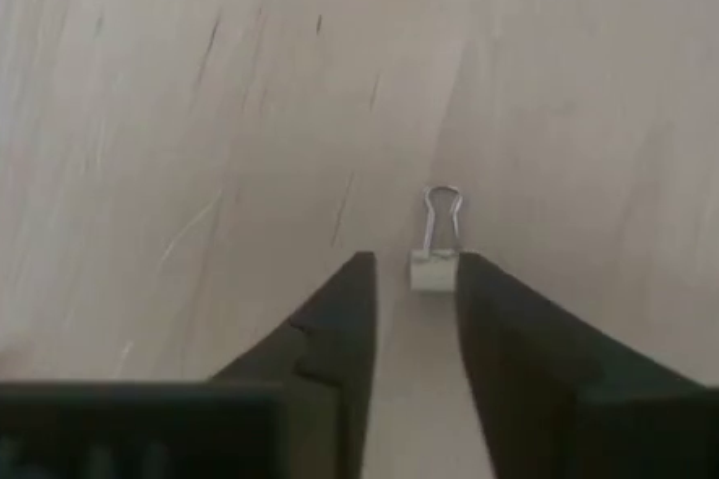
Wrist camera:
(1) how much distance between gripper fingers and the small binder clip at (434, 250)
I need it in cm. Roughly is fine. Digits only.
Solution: 2
